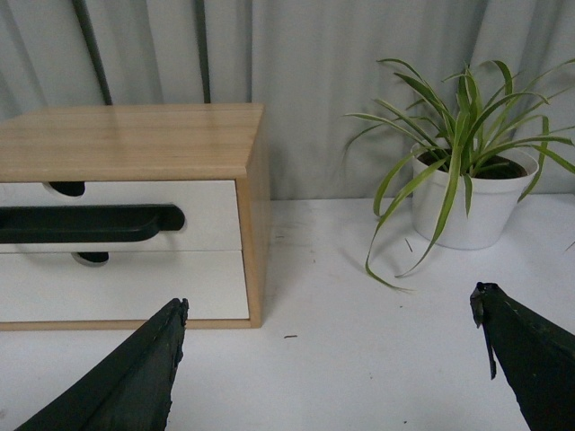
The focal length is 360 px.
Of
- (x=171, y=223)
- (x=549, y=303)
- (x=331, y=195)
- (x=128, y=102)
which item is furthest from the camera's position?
(x=331, y=195)

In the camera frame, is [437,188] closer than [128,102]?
Yes

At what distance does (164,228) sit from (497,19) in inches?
21.67

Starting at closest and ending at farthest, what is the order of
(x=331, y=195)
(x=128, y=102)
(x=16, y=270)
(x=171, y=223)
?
(x=171, y=223) → (x=16, y=270) → (x=128, y=102) → (x=331, y=195)

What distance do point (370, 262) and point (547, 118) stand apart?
354 millimetres

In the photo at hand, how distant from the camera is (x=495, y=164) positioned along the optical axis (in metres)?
0.549

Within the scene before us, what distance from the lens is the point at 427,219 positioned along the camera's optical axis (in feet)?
1.861

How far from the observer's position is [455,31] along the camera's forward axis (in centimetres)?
54.6

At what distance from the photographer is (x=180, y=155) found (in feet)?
1.140

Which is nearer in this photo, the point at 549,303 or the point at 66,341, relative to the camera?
the point at 66,341

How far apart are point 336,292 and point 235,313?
0.145 metres

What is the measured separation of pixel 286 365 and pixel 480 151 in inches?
16.56

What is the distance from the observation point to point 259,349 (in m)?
0.403

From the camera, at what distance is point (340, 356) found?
1.294 feet

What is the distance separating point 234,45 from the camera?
1.738 ft

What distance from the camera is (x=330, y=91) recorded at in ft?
1.923

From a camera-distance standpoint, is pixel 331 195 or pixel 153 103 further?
pixel 331 195

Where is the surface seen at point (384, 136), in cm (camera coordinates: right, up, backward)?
(17.3, 14.8, -63.6)

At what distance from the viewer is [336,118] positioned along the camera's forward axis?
2.017ft

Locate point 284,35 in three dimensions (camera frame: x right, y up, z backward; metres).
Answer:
(-0.005, 0.275, -0.530)

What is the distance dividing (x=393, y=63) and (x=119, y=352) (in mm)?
599

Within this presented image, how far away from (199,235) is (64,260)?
0.152 m

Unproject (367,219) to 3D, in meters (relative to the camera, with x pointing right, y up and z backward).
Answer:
(0.144, 0.001, -0.647)
